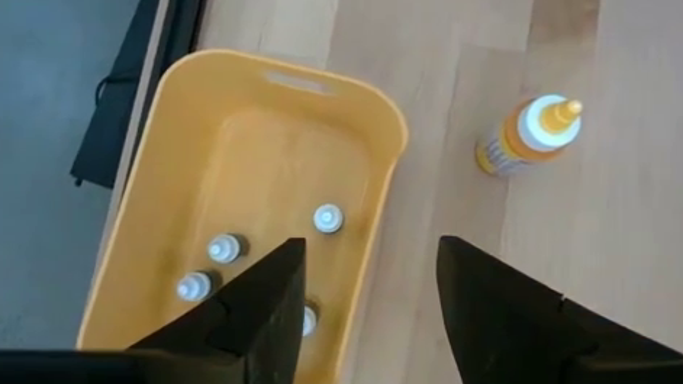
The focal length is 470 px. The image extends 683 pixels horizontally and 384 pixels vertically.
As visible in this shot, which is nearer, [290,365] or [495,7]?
[290,365]

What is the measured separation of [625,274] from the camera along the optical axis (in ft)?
1.05

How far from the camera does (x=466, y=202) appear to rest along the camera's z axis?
327 mm

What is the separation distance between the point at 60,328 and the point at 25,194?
35.4 centimetres

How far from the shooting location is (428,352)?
318 mm

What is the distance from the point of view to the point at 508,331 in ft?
0.24

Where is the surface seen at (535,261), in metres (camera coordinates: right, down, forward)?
(0.132, 0.047, 0.322)

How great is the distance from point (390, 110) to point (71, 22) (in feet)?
4.32

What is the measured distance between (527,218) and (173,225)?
23.9 centimetres

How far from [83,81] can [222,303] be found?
4.482ft

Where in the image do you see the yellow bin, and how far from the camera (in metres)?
(255, 125), 0.332 metres

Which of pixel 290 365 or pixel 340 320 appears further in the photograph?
pixel 340 320

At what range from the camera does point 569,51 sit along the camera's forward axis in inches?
13.18

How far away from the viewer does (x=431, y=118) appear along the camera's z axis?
33.4cm

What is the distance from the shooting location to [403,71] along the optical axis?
338 millimetres

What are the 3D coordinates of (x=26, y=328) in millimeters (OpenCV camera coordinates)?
(-779, 337, 1149)

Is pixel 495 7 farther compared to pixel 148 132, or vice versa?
pixel 495 7

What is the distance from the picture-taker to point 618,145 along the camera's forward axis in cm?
32.7
